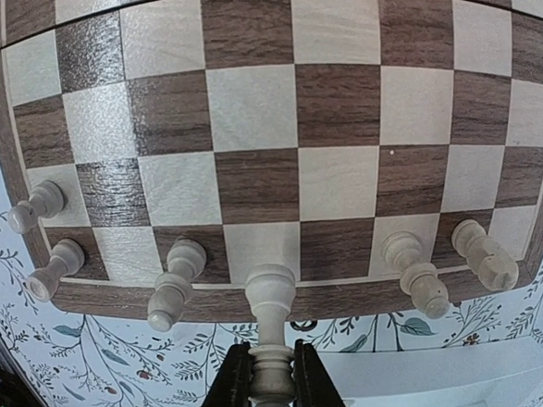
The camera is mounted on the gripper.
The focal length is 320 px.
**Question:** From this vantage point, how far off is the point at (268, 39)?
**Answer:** 96 mm

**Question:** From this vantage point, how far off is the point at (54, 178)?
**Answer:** 117 mm

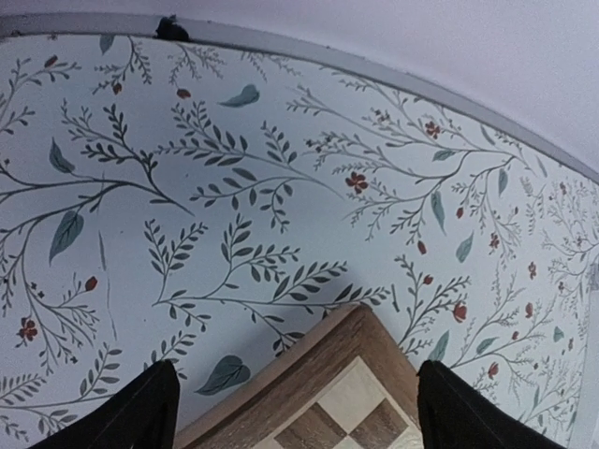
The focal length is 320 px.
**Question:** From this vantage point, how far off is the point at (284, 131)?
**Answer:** 197 mm

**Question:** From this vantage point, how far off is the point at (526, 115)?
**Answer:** 292 mm

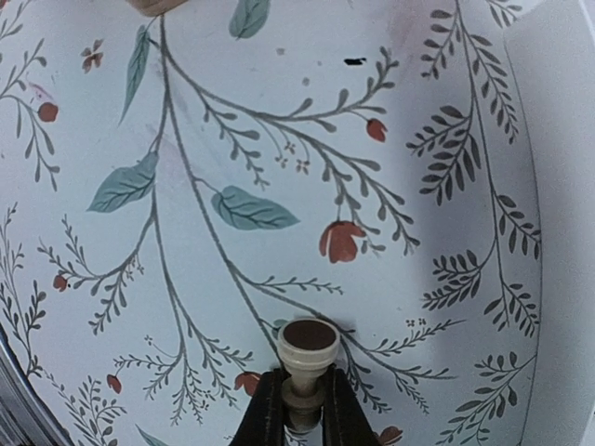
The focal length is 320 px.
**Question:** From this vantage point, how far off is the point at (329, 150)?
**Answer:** 83 mm

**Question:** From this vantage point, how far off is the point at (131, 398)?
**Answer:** 99 mm

